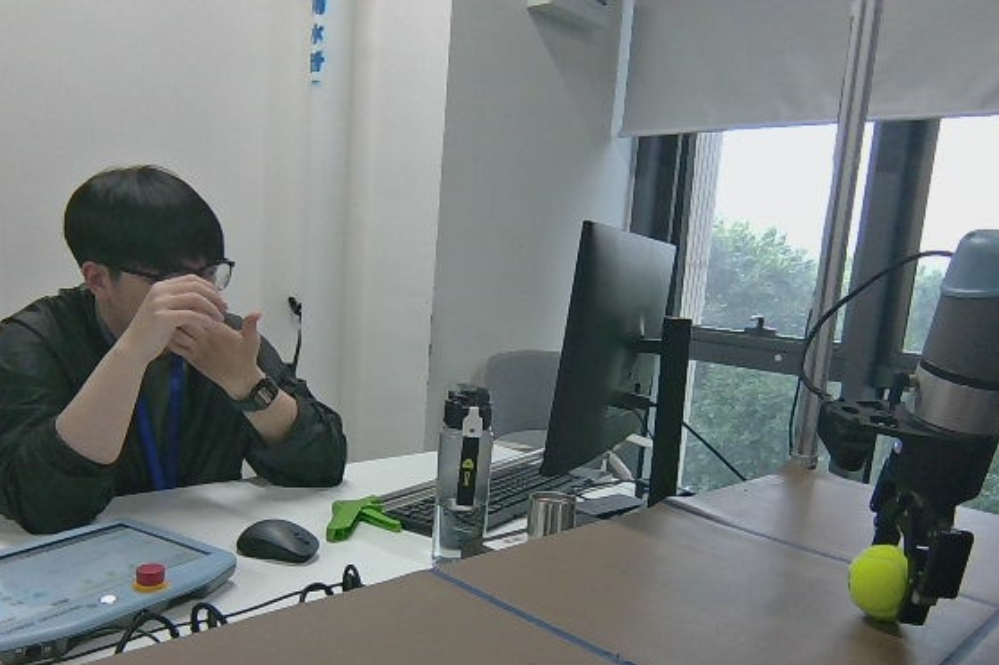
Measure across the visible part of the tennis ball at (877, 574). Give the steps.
Physical size ≈ 6.5 cm
Opposite edges: (877, 545), (877, 619)
Apparent size = 619 − 545 = 74 px
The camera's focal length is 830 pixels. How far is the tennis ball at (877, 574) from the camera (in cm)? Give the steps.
Depth = focal length × physical size ÷ apparent size = 830 × 6.5 ÷ 74 = 72.9 cm
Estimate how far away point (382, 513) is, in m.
1.242
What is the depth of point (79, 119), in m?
2.251
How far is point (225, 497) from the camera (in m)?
1.299
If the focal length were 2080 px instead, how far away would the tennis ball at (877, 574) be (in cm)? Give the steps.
Depth = focal length × physical size ÷ apparent size = 2080 × 6.5 ÷ 74 = 182.7 cm
